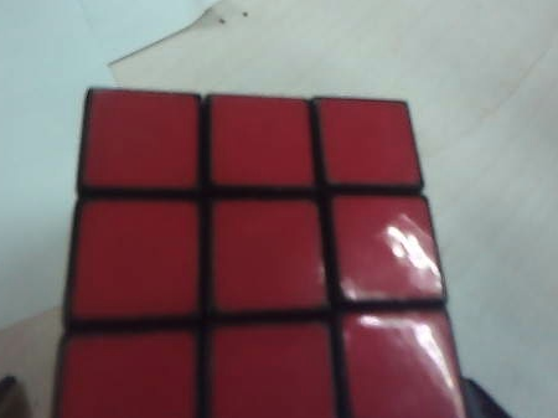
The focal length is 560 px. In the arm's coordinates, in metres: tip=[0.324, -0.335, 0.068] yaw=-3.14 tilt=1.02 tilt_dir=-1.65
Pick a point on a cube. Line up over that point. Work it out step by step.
Cube: pixel (258, 271)
Spot straight below the gripper: (237, 384)
Gap right in the image ~ 0.001 m
Gap up in the image ~ 0.013 m
Image right, in the arm's axes = (cos(yaw), sin(yaw)) = (cos(-3.14), sin(-3.14)) = (-1.000, -0.002)
Image up, in the arm's axes = (-sin(yaw), cos(yaw)) = (0.002, -1.000)
Move = gap right * image right + gap up * image up = 0.001 * (-1.000, -0.002) + 0.013 * (0.002, -1.000) = (-0.001, -0.013) m
Goal = tip + move = (0.324, -0.335) + (-0.001, -0.013) = (0.323, -0.348) m
Length of the move = sqrt((-0.001)**2 + (-0.013)**2) = 0.013 m
Lined up before moving (within 0.02 m)? 0.013 < 0.02, so yes
